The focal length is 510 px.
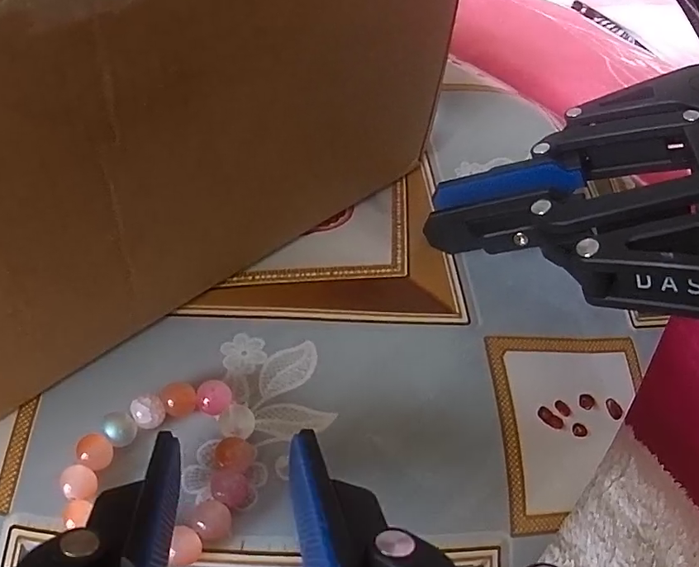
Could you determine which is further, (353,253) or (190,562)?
(353,253)

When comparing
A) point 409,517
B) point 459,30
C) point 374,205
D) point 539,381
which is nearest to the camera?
point 409,517

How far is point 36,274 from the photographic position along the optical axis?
3.90 inches

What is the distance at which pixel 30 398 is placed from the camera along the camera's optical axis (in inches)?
4.78

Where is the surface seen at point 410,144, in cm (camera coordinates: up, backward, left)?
(5.5, -19.8, -2.6)

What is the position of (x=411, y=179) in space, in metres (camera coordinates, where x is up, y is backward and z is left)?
(0.044, -0.213, -0.027)

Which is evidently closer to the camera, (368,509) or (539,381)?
(368,509)

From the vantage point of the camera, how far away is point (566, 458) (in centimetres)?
14.1

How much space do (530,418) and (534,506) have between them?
0.092 feet

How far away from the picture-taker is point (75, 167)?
9.1 centimetres

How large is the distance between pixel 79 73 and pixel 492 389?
0.139 meters

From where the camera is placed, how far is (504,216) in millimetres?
161

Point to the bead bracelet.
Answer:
(144, 416)

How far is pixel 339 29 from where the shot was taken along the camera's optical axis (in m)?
0.127

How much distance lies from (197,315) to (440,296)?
0.268 feet

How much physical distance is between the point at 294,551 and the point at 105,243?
0.089 metres

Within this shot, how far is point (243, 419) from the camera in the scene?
5.08 inches

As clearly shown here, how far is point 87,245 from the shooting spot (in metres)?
0.107
